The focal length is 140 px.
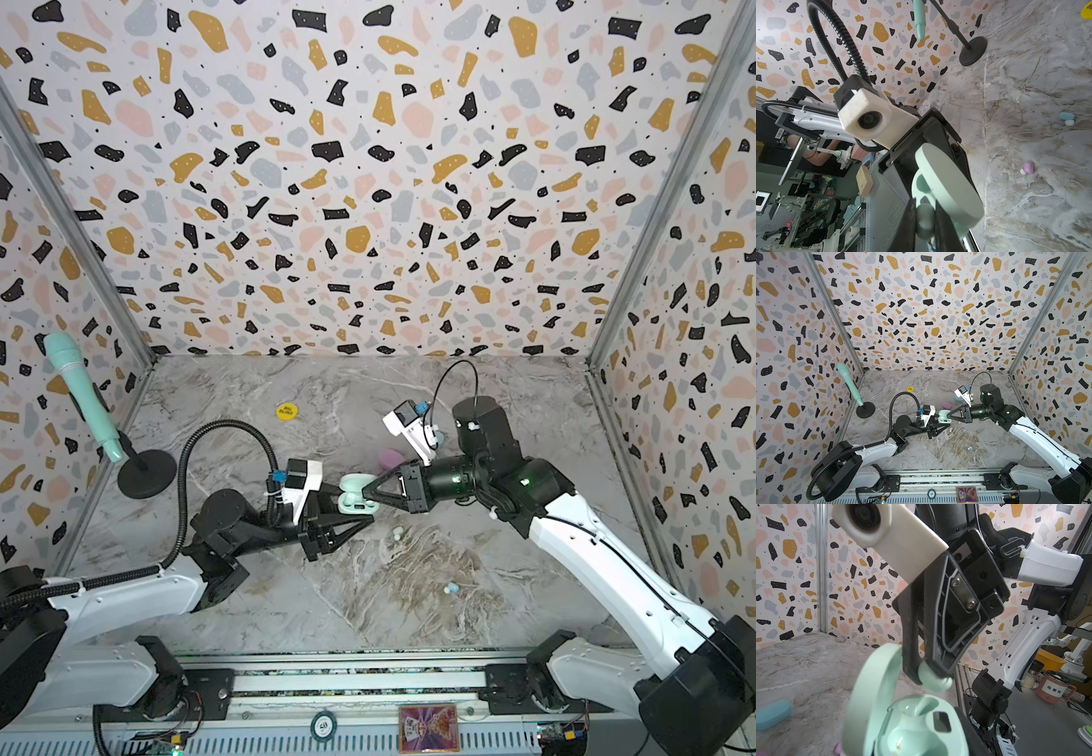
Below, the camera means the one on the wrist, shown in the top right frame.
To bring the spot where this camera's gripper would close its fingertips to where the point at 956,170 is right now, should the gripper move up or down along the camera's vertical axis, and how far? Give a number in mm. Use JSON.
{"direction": "up", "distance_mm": 18}

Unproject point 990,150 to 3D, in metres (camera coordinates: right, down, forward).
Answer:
(0.173, 0.061, 0.365)

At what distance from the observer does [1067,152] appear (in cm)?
25.5

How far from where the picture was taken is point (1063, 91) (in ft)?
0.956

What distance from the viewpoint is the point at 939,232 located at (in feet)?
0.216

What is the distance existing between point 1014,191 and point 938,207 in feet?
0.964

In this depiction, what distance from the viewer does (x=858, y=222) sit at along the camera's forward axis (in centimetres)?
75.6

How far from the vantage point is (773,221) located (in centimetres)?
250.8

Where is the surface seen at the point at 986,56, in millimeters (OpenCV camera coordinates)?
(223, -232, 497)

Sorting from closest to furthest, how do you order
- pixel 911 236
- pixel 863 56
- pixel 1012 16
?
pixel 911 236, pixel 1012 16, pixel 863 56

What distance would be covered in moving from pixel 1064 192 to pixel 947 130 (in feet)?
0.814

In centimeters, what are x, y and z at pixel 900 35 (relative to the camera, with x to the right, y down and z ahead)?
(-9.9, -36.0, 59.6)

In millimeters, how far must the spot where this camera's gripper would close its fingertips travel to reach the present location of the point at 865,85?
101

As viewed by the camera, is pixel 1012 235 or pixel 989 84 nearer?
pixel 1012 235

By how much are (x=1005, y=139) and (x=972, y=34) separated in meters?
0.547

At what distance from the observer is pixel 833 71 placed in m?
0.599

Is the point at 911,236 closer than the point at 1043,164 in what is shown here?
Yes

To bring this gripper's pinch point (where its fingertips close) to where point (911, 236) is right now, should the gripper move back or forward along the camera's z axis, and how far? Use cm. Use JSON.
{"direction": "back", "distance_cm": 3.1}

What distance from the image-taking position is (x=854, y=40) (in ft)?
1.852

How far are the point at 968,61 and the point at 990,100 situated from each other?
0.202 m

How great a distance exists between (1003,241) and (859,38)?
0.742m

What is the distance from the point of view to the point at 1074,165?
24.2 cm

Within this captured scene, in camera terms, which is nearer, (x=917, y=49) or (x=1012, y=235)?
(x=1012, y=235)

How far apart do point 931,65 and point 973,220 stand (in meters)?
0.699

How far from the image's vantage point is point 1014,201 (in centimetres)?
28.9

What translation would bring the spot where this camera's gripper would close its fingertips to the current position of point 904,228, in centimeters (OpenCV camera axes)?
(-1.0, -0.4, -2.7)

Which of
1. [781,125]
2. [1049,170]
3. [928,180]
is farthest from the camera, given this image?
[781,125]
